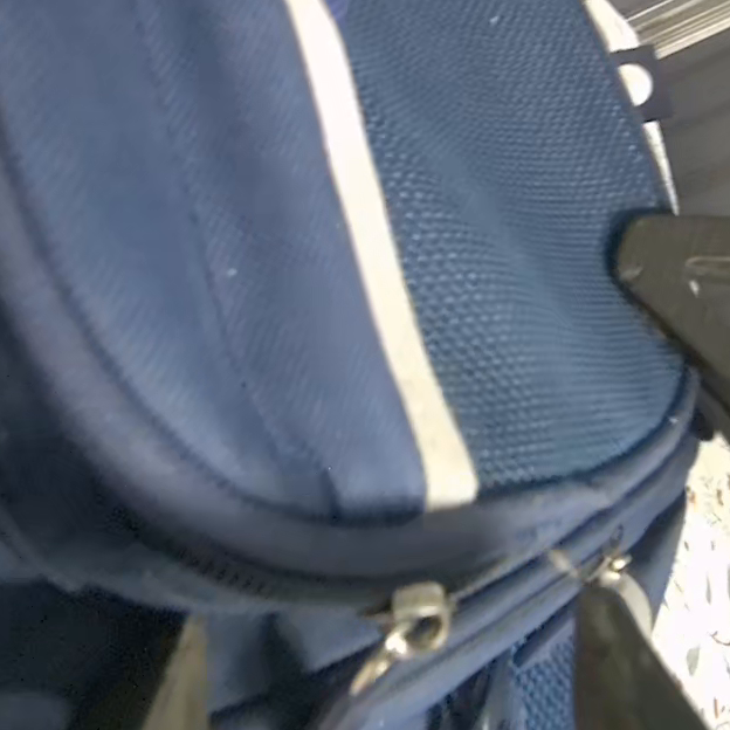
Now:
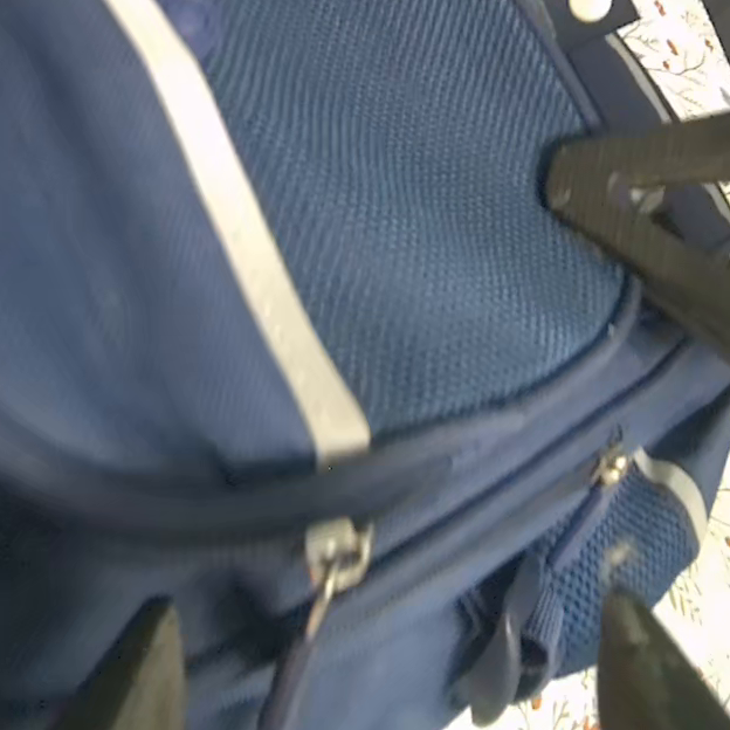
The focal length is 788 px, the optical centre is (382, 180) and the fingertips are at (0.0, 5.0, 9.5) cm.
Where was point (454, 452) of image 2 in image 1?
[541, 525]
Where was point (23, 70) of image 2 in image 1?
out of view
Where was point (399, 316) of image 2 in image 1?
[495, 361]
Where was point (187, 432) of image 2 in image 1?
[300, 446]
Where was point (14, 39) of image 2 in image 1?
out of view
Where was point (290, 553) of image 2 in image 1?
[369, 610]
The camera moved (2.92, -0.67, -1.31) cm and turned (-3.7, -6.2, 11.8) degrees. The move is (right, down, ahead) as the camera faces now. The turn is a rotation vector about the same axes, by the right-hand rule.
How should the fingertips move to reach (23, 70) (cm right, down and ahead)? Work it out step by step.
Same point in image 1: out of view, so can't triangulate
Estimated depth ~ 11.8 cm
Right of the camera = (x - centre x) * depth / focal length = (23 - 382) * 11.8 / 788 = -5.4 cm
Down from the camera = (y - centre y) * depth / focal length = (70 - 180) * 11.8 / 788 = -1.6 cm
From the fingertips = (right, down, depth) - fingertips = (-5.4, -1.6, 11.8) - (0.0, 5.0, 9.5) = (-5.4, -6.6, 2.3) cm
Between the fingers? no
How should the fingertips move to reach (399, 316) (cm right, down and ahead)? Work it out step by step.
Same point in image 1: (495, 361)
Lens distortion: small
Corrected for the turn = (495, 361) rotated by (3.7, 6.2, -11.8) degrees = (612, 276)
Parallax in x = 612 - 399 = 213 px
Pixels from centre = 612 - 382 = 230 px
Depth = (focal length * move right - pixels from centre * move ahead) / parallax = (788 * 2.92 - 230 * (-1.31)) / 213 = (2300.96 - (-301.3)) / 213 = 2602.26 / 213 = 12.2 cm
Right of the camera = (x - centre x) * depth / focal length = (399 - 382) * 12.2 / 788 = 0.3 cm
Down from the camera = (y - centre y) * depth / focal length = (316 - 180) * 12.2 / 788 = 2.1 cm
From the fingertips = (right, down, depth) - fingertips = (0.3, 2.1, 12.2) - (0.0, 5.0, 9.5) = (0.3, -2.9, 2.7) cm
Between the fingers? no
